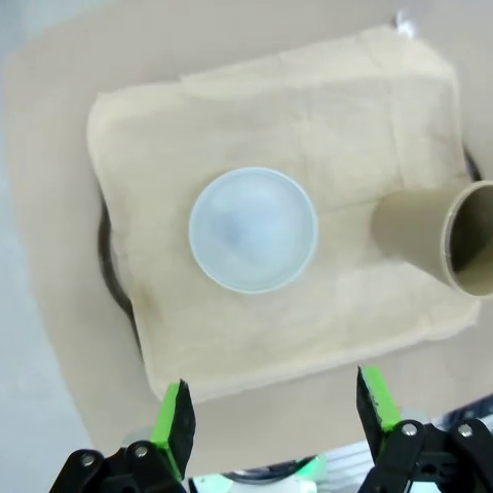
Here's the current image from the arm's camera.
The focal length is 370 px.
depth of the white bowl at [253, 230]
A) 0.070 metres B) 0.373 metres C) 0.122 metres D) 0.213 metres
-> B)
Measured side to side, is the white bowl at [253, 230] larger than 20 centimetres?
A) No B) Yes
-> A)
